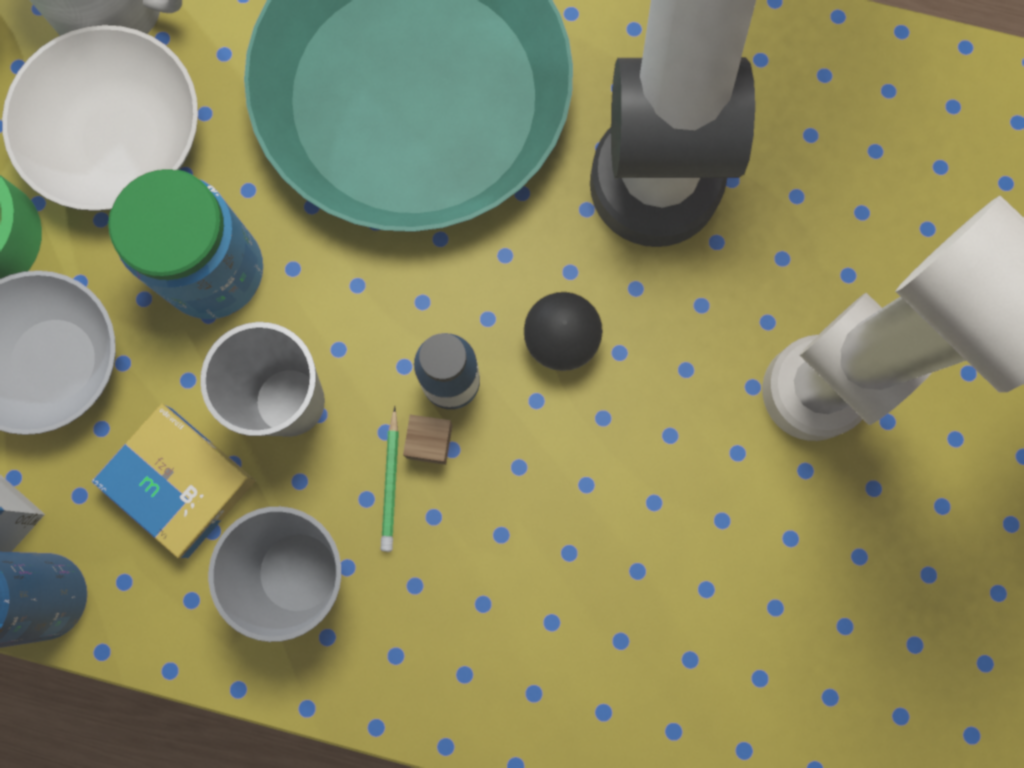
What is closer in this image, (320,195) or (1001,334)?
(1001,334)

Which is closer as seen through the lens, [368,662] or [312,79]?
[368,662]

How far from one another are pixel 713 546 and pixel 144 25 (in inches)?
22.92

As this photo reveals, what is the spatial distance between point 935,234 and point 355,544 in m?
0.489

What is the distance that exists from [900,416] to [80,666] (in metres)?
0.615

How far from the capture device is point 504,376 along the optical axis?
802 mm

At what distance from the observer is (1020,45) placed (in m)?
0.845

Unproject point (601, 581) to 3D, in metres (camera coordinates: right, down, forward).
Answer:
(0.064, 0.141, 0.778)

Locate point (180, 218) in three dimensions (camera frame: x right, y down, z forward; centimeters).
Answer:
(-21.3, -10.6, 70.0)

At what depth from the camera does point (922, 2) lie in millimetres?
1531

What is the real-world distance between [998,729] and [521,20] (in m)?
0.620

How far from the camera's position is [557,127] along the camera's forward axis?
0.788 m

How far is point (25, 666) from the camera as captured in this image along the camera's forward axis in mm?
1384

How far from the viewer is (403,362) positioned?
80.4 centimetres

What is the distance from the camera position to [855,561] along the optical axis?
78.0 cm

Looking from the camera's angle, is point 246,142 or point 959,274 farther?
point 246,142

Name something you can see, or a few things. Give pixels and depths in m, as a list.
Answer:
- bowl (98, 115): 0.832 m

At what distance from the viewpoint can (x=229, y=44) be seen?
2.776 ft
